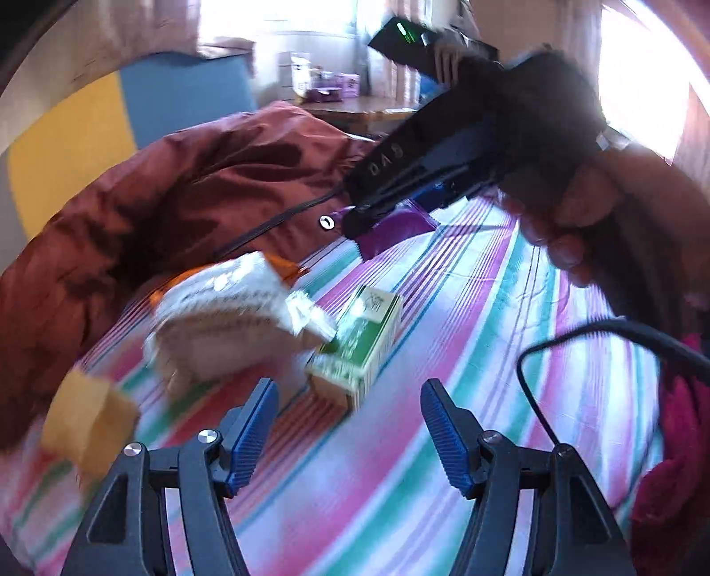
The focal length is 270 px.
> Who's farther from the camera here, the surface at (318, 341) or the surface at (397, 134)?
The surface at (318, 341)
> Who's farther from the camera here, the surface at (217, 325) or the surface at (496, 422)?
The surface at (496, 422)
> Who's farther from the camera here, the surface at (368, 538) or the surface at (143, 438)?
The surface at (143, 438)
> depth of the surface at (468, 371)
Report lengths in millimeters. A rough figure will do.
158 mm
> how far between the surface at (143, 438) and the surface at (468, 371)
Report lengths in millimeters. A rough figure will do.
210 mm
